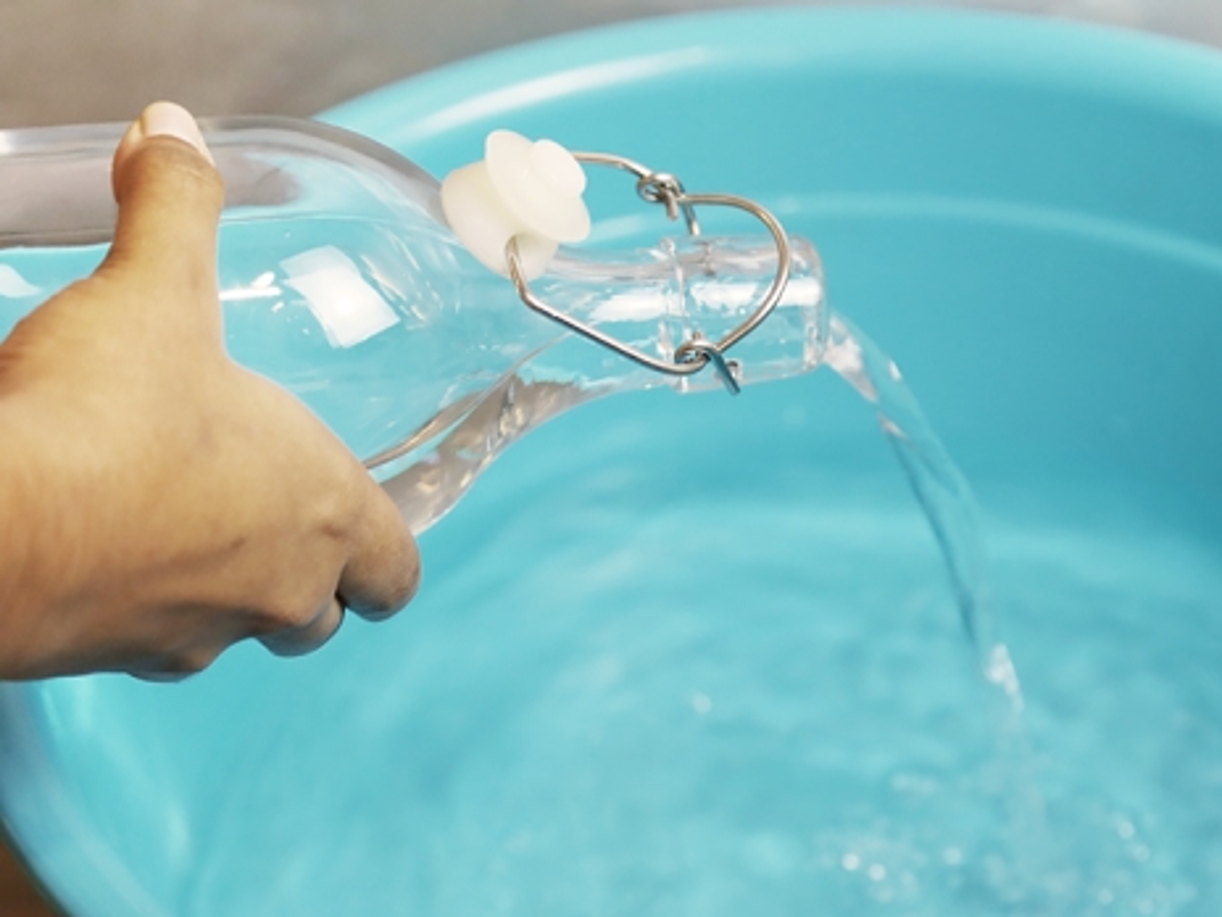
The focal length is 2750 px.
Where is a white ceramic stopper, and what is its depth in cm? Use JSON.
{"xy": [517, 201], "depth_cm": 55.0}
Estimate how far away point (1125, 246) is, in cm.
82.0
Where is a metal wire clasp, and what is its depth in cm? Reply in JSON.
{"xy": [672, 206], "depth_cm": 60.5}
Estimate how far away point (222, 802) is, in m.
0.761
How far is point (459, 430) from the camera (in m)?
0.584
